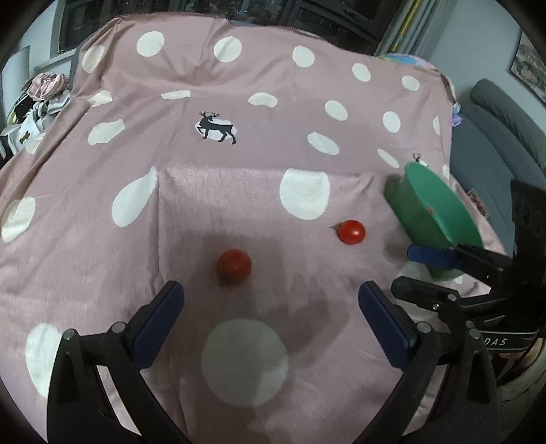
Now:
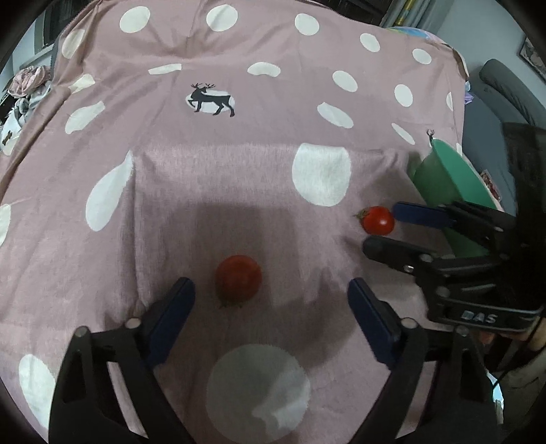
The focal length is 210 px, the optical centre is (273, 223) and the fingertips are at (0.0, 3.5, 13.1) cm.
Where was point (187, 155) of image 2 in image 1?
[198, 174]
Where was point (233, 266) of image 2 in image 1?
[231, 257]
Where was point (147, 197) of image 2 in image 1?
[168, 203]
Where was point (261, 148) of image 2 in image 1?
[255, 172]
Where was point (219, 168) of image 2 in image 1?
[222, 186]
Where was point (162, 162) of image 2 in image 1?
[179, 178]
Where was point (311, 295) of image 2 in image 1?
[293, 288]
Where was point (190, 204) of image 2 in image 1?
[200, 211]
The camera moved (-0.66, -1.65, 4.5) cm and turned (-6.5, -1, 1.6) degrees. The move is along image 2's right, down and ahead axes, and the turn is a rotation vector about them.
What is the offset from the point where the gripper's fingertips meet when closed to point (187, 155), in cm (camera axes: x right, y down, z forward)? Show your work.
Match in image 1: (198, 174)
Lens distortion: too large to triangulate
Estimated depth ≈ 14.2 cm
Right of the camera ≈ -6.5 cm
Down from the camera ≈ -5.1 cm
Offset = (right, down, depth) - fingertips = (-6.5, -5.1, 14.2) - (0.0, 3.5, 13.1) = (-6.5, -8.6, 1.1) cm
Between the fingers? no
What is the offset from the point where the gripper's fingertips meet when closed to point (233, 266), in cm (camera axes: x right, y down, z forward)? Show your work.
Match in image 1: (231, 257)
Lens distortion: small
Without the rotation = (231, 257) rotated by (6.5, 1, -1.6) degrees = (236, 234)
Parallax in y = 234 - 266 = -32 px
Pixels from centre = 234 - 223 = 11 px
Depth = (focal length × move down - pixels from centre × move ahead) / parallax = (210 × (-1.65) - 11 × 4.5) / (-32) = (-346.5 - 49.5) / (-32) = -396 / (-32) = 12.4 cm
Right of the camera ≈ -2.5 cm
Down from the camera ≈ 2.6 cm
Offset = (right, down, depth) - fingertips = (-2.5, 2.6, 12.4) - (0.0, 3.5, 13.1) = (-2.5, -0.9, -0.7) cm
Between the fingers? maybe
